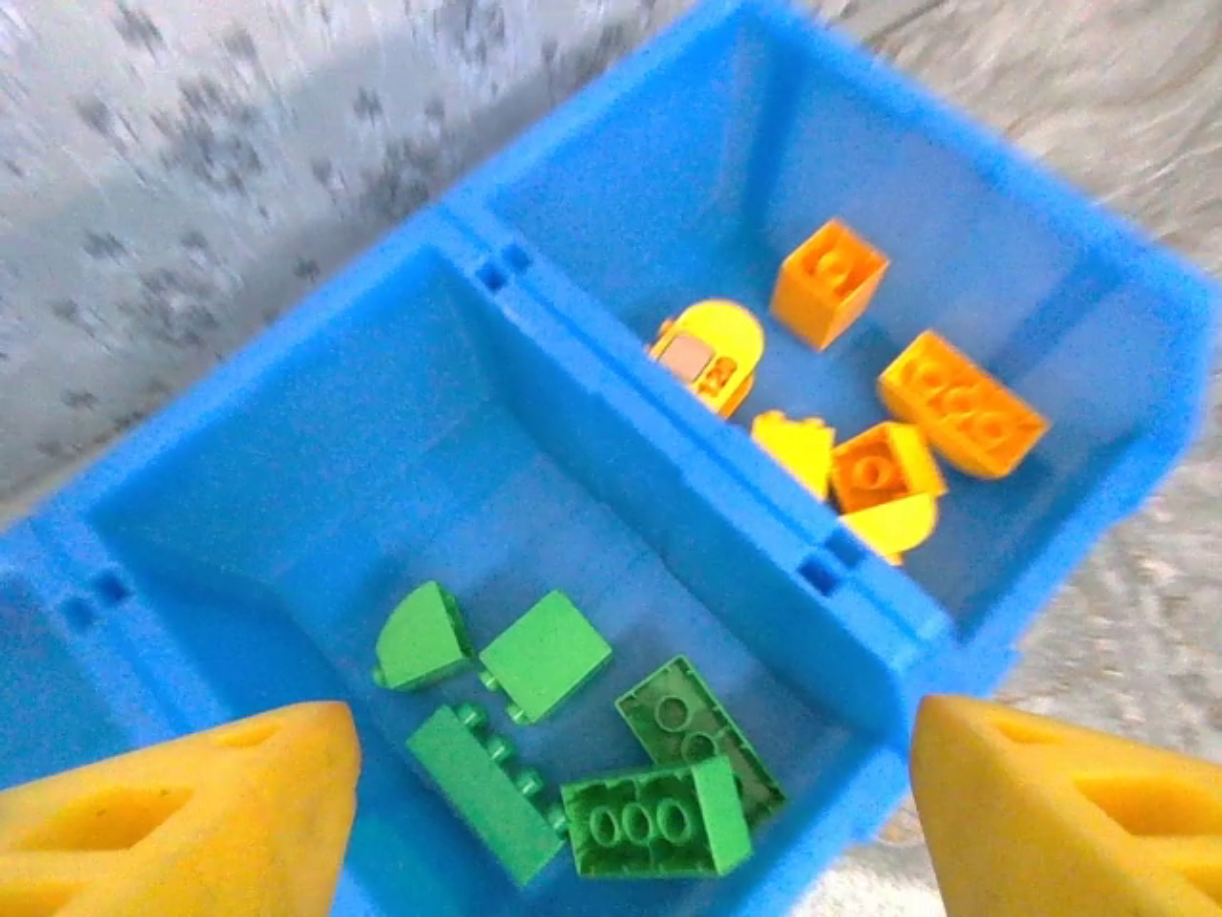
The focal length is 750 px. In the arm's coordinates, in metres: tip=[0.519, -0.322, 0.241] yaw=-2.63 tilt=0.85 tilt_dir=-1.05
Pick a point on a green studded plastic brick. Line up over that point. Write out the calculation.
Green studded plastic brick: pixel (663, 822)
Going straight down, the gripper lands at: (641, 764)
Gap right in the picture: about 0.007 m
Gap up in the picture: about -0.018 m
Picture right, in the arm's axes = (cos(yaw), sin(yaw)) = (cos(-2.63), sin(-2.63)) = (-0.872, -0.490)
Picture up, in the arm's axes = (-sin(yaw), cos(yaw)) = (0.490, -0.872)
Move = gap right * picture right + gap up * picture up = 0.007 * (-0.872, -0.490) + (-0.018) * (0.490, -0.872) = (-0.015, 0.012) m
Goal = tip + move = (0.519, -0.322) + (-0.015, 0.012) = (0.504, -0.310) m
Distance to move = sqrt((-0.015)^2 + 0.012^2) = 0.019 m
Lined up before the move (within 0.02 m)? 0.019 < 0.02, so yes
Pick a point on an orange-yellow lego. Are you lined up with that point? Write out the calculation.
Orange-yellow lego: pixel (829, 277)
Going straight down, the gripper lands at: (641, 764)
Gap right in the picture: about 0.083 m
Gap up in the picture: about 0.190 m
Picture right, in the arm's axes = (cos(yaw), sin(yaw)) = (cos(-2.63), sin(-2.63)) = (-0.872, -0.490)
Picture up, in the arm's axes = (-sin(yaw), cos(yaw)) = (0.490, -0.872)
Move = gap right * picture right + gap up * picture up = 0.083 * (-0.872, -0.490) + 0.190 * (0.490, -0.872) = (0.021, -0.206) m
Goal = tip + move = (0.519, -0.322) + (0.021, -0.206) = (0.540, -0.528) m
Distance to move = sqrt(0.021^2 + (-0.206)^2) = 0.207 m
Lined up (within 0.02 m)? 0.207 >= 0.02, so no
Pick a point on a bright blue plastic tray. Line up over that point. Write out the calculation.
Bright blue plastic tray: pixel (461, 419)
Going straight down, the gripper lands at: (641, 764)
Gap right in the picture: about -0.077 m
Gap up in the picture: about 0.141 m
Picture right, in the arm's axes = (cos(yaw), sin(yaw)) = (cos(-2.63), sin(-2.63)) = (-0.872, -0.490)
Picture up, in the arm's axes = (-sin(yaw), cos(yaw)) = (0.490, -0.872)
Move = gap right * picture right + gap up * picture up = -0.077 * (-0.872, -0.490) + 0.141 * (0.490, -0.872) = (0.136, -0.085) m
Goal = tip + move = (0.519, -0.322) + (0.136, -0.085) = (0.655, -0.407) m
Distance to move = sqrt(0.136^2 + (-0.085)^2) = 0.160 m
Lined up before the move (within 0.02 m)? 0.160 >= 0.02, so no
